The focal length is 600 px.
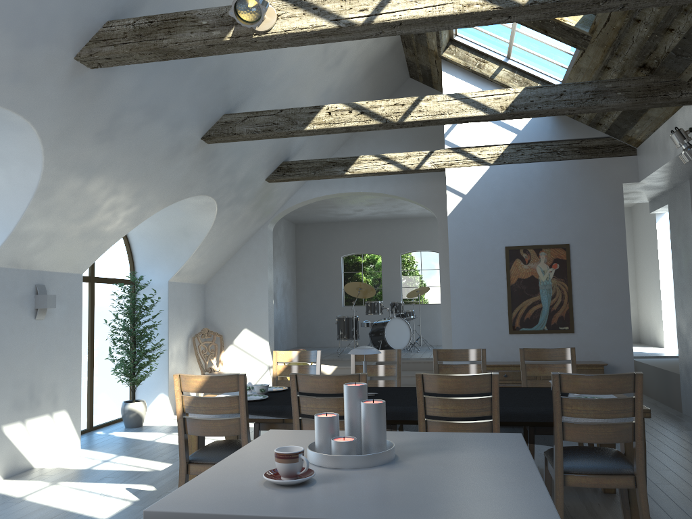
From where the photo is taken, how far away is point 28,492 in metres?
4.71

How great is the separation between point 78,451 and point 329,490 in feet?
17.6

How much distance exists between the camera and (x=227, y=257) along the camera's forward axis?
9074 millimetres

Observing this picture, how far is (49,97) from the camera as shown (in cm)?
413

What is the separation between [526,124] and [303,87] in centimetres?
274

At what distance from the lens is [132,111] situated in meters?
4.87

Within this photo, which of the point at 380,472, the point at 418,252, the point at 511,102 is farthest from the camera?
the point at 418,252

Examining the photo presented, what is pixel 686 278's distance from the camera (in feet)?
23.3

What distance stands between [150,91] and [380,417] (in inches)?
150

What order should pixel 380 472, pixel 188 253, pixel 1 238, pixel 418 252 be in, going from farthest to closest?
pixel 418 252 > pixel 188 253 > pixel 1 238 > pixel 380 472

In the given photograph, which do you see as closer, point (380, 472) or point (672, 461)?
point (380, 472)

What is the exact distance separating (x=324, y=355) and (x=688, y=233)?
21.5ft

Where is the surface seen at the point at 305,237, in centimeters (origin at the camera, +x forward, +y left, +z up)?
(1439, 97, 53)

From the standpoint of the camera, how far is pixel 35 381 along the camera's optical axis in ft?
18.2

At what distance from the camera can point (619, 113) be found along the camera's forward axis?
6377mm

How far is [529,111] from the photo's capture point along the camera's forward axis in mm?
5359

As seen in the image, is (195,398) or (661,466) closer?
(195,398)

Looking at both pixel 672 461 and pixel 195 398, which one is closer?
pixel 195 398

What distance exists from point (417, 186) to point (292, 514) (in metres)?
7.58

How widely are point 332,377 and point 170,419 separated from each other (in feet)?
16.5

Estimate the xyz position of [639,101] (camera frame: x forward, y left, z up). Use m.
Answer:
(5.18, -2.54, 1.36)

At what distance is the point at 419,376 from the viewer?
3.41 meters

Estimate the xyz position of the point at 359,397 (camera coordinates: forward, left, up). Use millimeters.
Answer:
(2078, -48, -477)
